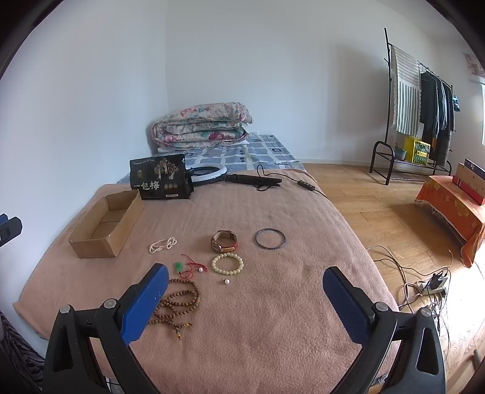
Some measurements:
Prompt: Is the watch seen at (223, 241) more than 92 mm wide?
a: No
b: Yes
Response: a

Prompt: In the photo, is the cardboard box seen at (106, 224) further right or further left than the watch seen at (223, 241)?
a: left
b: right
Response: a

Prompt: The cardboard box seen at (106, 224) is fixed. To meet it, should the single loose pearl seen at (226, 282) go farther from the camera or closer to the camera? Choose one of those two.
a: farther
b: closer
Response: a

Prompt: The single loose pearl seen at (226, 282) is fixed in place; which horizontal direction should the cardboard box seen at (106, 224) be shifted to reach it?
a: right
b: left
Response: a

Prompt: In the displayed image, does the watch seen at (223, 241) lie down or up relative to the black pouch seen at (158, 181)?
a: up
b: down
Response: b

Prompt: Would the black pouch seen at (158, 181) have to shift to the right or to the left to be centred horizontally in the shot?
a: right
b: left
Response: a

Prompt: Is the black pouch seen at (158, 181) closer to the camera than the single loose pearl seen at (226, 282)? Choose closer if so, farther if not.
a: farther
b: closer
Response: a

